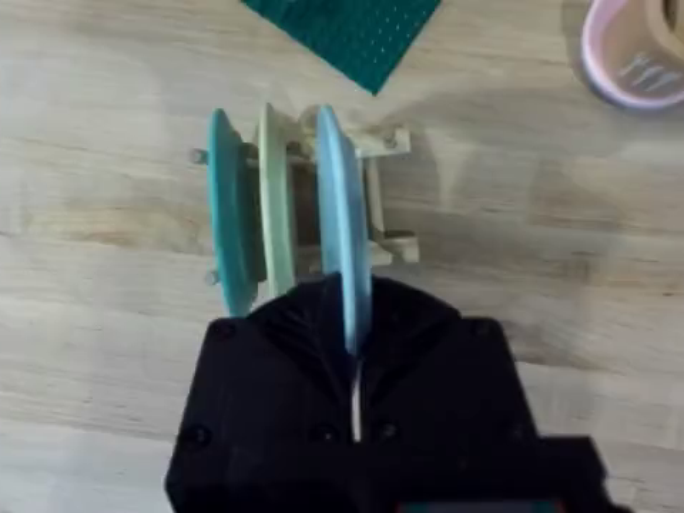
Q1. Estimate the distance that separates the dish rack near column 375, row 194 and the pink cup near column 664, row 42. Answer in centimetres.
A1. Approx. 17.0 centimetres.

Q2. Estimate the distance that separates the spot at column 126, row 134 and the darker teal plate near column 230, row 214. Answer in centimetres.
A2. Approx. 16.1 centimetres.

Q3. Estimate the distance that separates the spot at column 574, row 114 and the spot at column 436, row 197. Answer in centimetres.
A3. Approx. 9.7 centimetres.

